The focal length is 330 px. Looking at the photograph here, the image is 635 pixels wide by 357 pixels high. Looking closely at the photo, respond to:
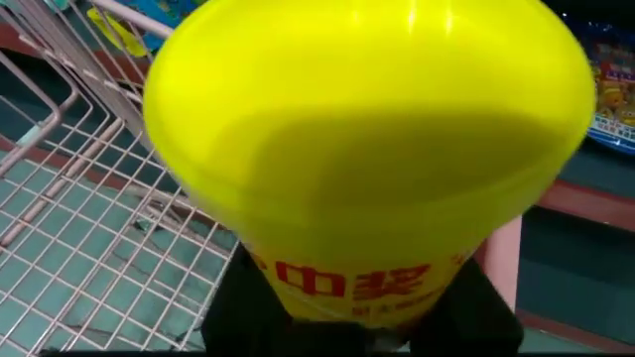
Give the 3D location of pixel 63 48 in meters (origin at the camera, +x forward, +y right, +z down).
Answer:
(0.273, -0.223, -0.121)

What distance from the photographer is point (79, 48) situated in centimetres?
27.2

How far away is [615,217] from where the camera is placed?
410mm

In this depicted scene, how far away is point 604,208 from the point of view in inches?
15.96

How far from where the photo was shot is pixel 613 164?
1.353 ft

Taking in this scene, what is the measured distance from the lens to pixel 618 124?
40.8 centimetres

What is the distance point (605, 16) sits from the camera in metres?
0.49

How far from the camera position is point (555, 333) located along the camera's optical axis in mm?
738

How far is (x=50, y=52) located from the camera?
0.29 metres

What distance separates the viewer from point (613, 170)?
409mm
